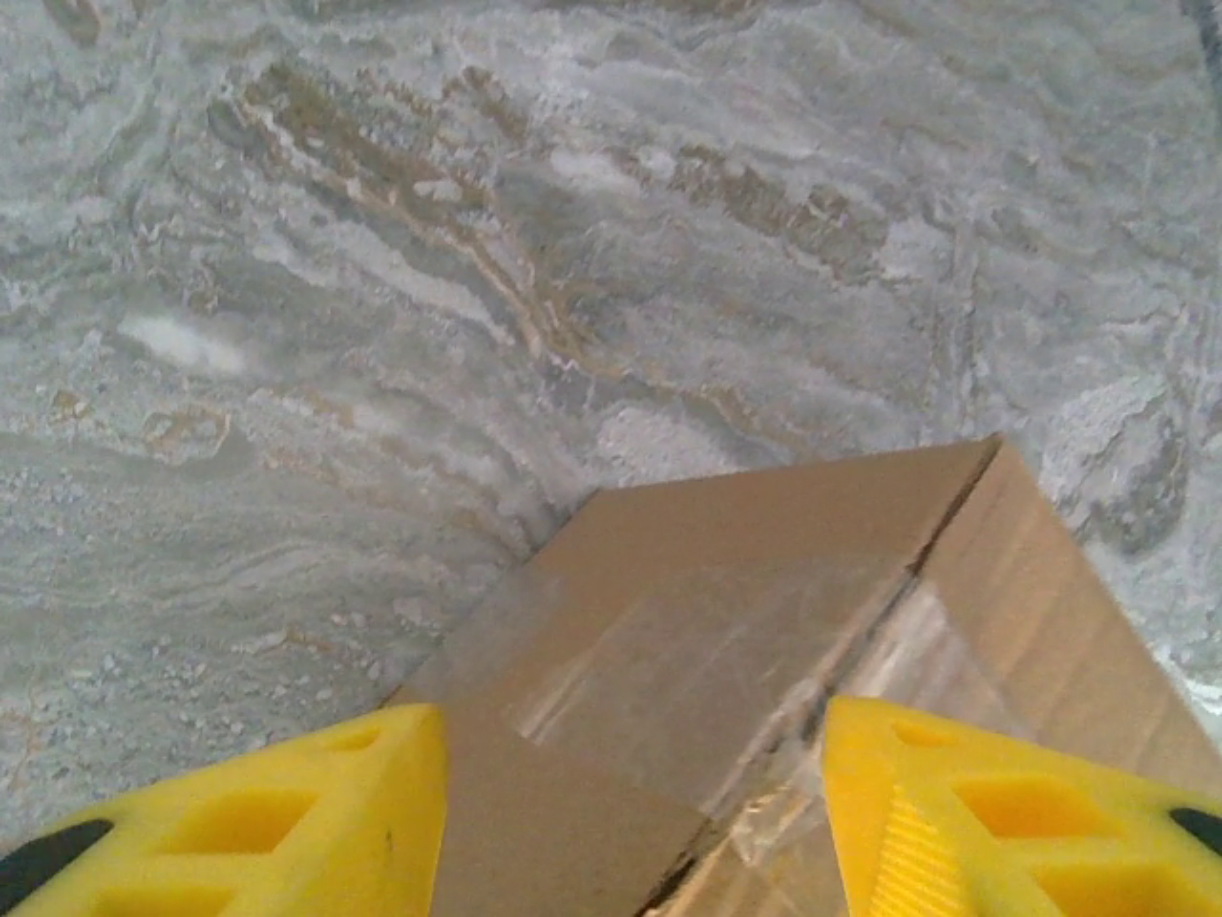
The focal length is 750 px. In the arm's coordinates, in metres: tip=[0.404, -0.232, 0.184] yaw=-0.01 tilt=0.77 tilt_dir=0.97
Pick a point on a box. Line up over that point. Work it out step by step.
Box: at (634, 696)
Where the gripper would land: (384, 649)
Gap right in the picture ≈ 0.023 m
Gap up in the picture ≈ -0.002 m
Picture right, in the arm's axes = (cos(yaw), sin(yaw)) = (cos(-0.01), sin(-0.01)) = (1.000, -0.010)
Picture up, in the arm's axes = (-sin(yaw), cos(yaw)) = (0.010, 1.000)
Move = gap right · picture right + gap up · picture up = 0.023 · (1.000, -0.010) + (-0.002) · (0.010, 1.000) = (0.023, -0.002) m
New position = tip + move = (0.404, -0.232) + (0.023, -0.002) = (0.427, -0.234) m
Length of the move = √(0.023² + (-0.002)²) = 0.023 m
Lined up to begin with (within 0.02 m)? 0.023 ≥ 0.02, so no
